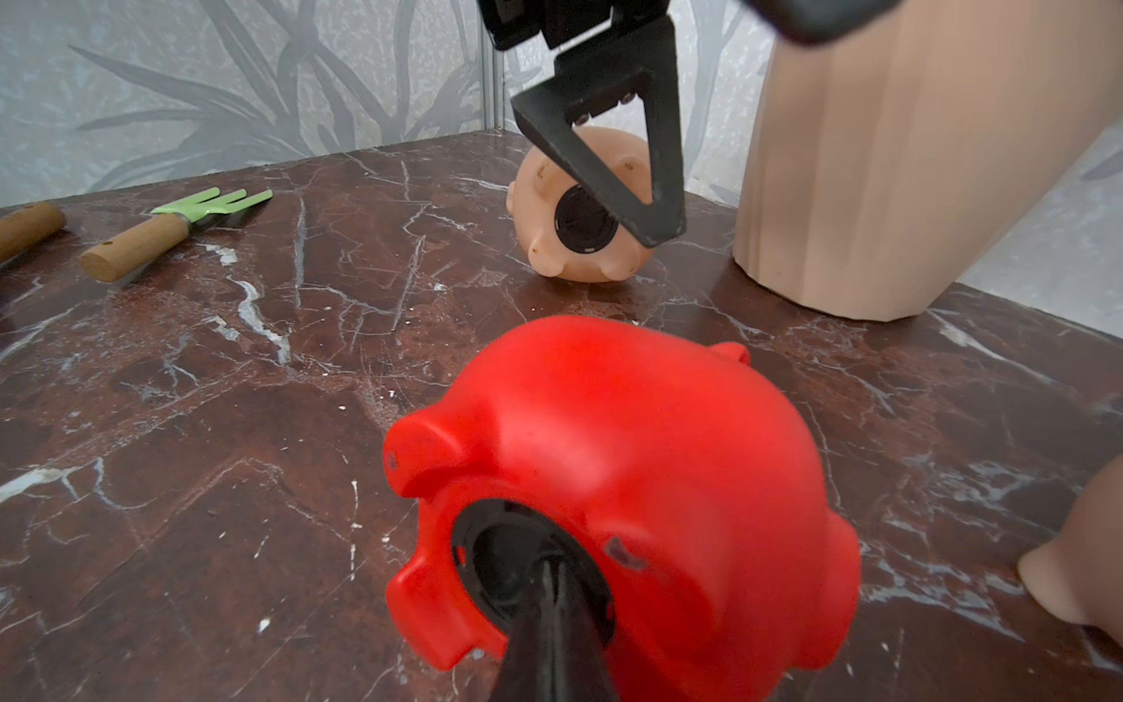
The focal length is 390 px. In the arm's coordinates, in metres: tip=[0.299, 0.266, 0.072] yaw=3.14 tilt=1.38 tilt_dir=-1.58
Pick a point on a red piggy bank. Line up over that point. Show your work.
Red piggy bank: at (610, 434)
Where the gripper would land: (551, 579)
Offset right in the image ~ 0.009 m
Offset up in the image ~ 0.008 m
Image right, in the arm's axes = (cos(yaw), sin(yaw)) = (cos(3.14), sin(3.14)) = (-1.000, 0.002)
Image up, in the arm's axes = (-sin(yaw), cos(yaw)) = (-0.002, -1.000)
Move = offset right * image right + offset up * image up = 0.009 * (-1.000, 0.002) + 0.008 * (-0.002, -1.000) = (-0.009, -0.008) m
New position = tip + move = (0.299, 0.266) + (-0.009, -0.008) = (0.290, 0.258) m
Distance to move = sqrt((-0.009)**2 + (-0.008)**2) = 0.012 m
Lined up before moving (within 0.02 m)? 0.012 < 0.02, so yes
